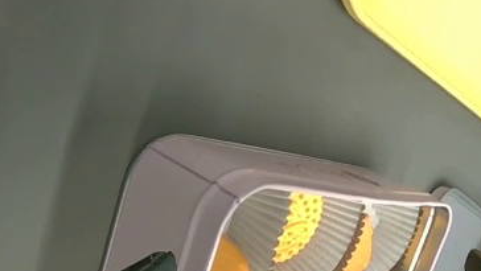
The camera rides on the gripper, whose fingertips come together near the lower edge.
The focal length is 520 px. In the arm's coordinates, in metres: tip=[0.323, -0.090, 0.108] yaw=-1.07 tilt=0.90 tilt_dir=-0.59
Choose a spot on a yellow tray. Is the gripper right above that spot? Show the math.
Yellow tray: at (448, 16)
Going straight down, the gripper lands at: (211, 205)
Gap right in the picture ≈ 0.218 m
Gap up in the picture ≈ 0.031 m
Picture right, in the arm's axes = (cos(yaw), sin(yaw)) = (cos(-1.07), sin(-1.07)) = (0.480, -0.877)
Picture up, in the arm's axes = (-sin(yaw), cos(yaw)) = (0.877, 0.480)
Move = gap right × picture right + gap up × picture up = 0.218 × (0.480, -0.877) + 0.031 × (0.877, 0.480) = (0.132, -0.176) m
New position = tip + move = (0.323, -0.090) + (0.132, -0.176) = (0.455, -0.266) m
Distance to move = √(0.132² + (-0.176)²) = 0.220 m
Lined up (within 0.02 m)? 0.220 ≥ 0.02, so no
